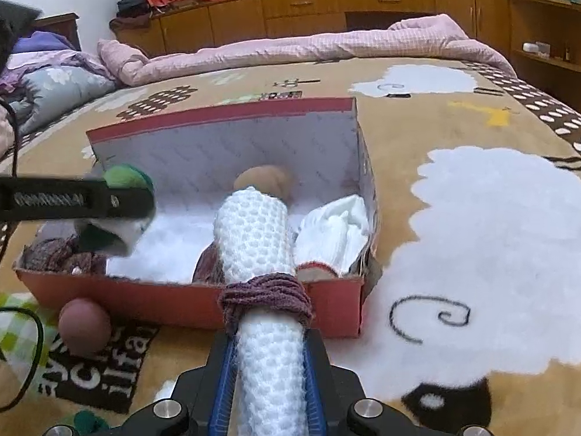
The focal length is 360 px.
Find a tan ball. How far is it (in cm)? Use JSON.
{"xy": [274, 181], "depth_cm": 28.6}
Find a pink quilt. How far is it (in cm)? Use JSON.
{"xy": [430, 36], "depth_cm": 88.1}
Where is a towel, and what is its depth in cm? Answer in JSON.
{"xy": [251, 231], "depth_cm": 12.5}
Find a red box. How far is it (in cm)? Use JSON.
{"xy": [193, 152], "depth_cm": 33.2}
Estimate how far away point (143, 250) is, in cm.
30.3
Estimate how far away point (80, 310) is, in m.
0.213
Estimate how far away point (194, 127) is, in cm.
31.2
